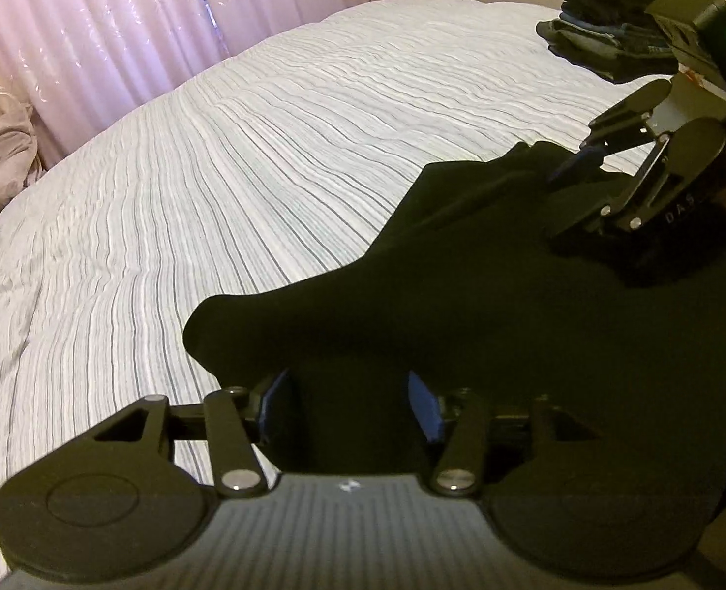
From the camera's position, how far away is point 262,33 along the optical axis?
143.5cm

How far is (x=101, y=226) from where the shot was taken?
0.408 m

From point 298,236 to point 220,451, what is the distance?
24.2 cm

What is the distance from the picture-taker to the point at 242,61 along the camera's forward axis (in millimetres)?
871

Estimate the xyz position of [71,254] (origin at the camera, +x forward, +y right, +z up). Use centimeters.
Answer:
(38.4, -39.6, 5.4)

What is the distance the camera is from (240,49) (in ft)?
4.707

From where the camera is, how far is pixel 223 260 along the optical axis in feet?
0.981

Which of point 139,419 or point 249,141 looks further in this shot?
point 249,141

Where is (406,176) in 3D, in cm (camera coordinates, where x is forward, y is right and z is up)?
(31.9, 4.0, 10.7)

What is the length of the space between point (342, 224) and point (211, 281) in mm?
118

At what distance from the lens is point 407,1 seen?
3.361 feet

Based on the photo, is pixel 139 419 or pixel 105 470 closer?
pixel 105 470

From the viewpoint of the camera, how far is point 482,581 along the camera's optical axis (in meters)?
0.039

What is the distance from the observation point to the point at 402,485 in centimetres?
6.2

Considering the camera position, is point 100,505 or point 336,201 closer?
point 100,505

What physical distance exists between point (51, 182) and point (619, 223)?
46.07 inches

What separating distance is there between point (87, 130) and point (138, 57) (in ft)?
1.382

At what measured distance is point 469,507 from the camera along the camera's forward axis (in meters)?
0.055

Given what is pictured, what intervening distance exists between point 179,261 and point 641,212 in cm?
36.7

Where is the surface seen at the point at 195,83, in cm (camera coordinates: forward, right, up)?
(85.5, -47.8, 60.8)

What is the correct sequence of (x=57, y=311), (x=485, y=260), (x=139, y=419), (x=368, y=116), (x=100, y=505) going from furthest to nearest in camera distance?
(x=368, y=116), (x=57, y=311), (x=485, y=260), (x=139, y=419), (x=100, y=505)

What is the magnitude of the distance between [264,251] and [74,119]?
5.721 ft

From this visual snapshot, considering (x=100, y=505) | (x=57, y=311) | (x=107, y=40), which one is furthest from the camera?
(x=107, y=40)
